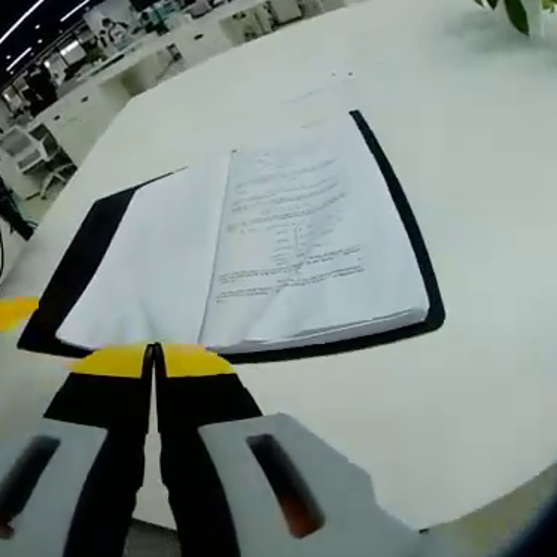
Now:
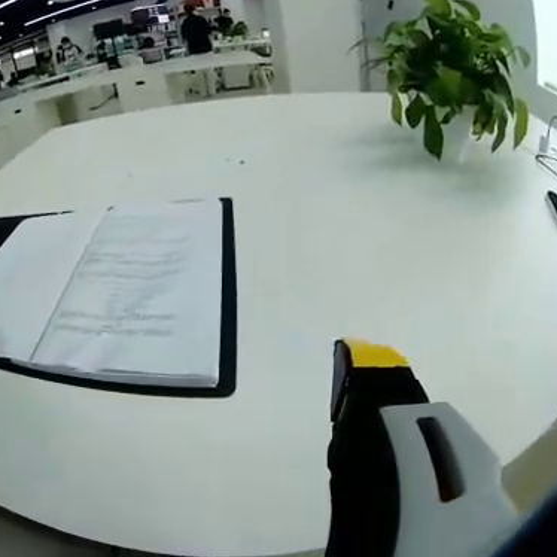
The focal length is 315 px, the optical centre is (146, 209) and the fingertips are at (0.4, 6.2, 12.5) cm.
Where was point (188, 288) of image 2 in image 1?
[361, 211]
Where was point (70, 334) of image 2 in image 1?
[242, 299]
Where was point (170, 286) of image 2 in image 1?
[339, 215]
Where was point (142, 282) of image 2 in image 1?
[306, 218]
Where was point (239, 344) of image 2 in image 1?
[433, 266]
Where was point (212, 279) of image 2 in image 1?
[382, 195]
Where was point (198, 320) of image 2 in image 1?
[386, 245]
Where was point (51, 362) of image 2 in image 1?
[229, 341]
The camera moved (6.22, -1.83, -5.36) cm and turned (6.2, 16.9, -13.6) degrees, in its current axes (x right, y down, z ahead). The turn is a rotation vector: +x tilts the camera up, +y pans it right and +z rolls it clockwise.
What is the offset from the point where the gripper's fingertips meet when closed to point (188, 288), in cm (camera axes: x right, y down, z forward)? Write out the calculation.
Match in image 1: (361, 211)
Lens distortion: too large to triangulate
Estimated depth ≈ 32.5 cm
Right of the camera ≈ 4.4 cm
Down from the camera ≈ 8.3 cm
From the fingertips = (right, down, depth) − fingertips = (4.4, 8.3, 32.5) − (0.4, 6.2, 12.5) = (4.0, 2.1, 20.0) cm
Between the fingers? no
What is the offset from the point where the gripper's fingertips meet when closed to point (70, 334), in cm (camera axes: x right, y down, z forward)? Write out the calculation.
Match in image 1: (242, 299)
Lens distortion: too large to triangulate
Estimated depth ≈ 30.0 cm
Right of the camera ≈ -7.8 cm
Down from the camera ≈ 12.9 cm
From the fingertips = (right, down, depth) − fingertips = (-7.8, 12.9, 30.0) − (0.4, 6.2, 12.5) = (-8.2, 6.7, 17.5) cm
Between the fingers? no
